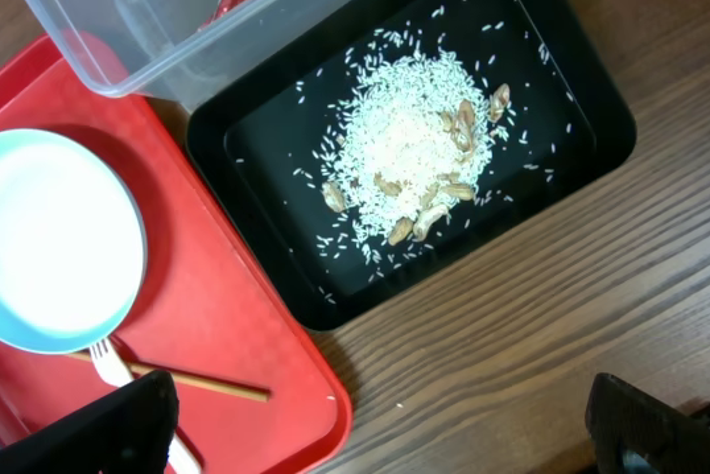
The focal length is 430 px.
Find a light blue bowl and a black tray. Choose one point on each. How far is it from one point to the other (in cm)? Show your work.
Light blue bowl: at (3, 169), depth ≈ 35.5 cm
Black tray: at (251, 126), depth ≈ 33.9 cm
Difference across the image ≈ 21.6 cm
Depth difference = 35.5 − 33.9 = 1.6 cm
Straight-line distance = √(difference across the image² + depth difference²) = √(21.6² + 1.6²) = 21.7 cm
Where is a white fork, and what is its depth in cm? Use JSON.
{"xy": [114, 372], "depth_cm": 36.7}
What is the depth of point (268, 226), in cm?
34.5
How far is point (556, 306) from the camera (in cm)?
33.8
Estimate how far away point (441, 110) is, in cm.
32.2
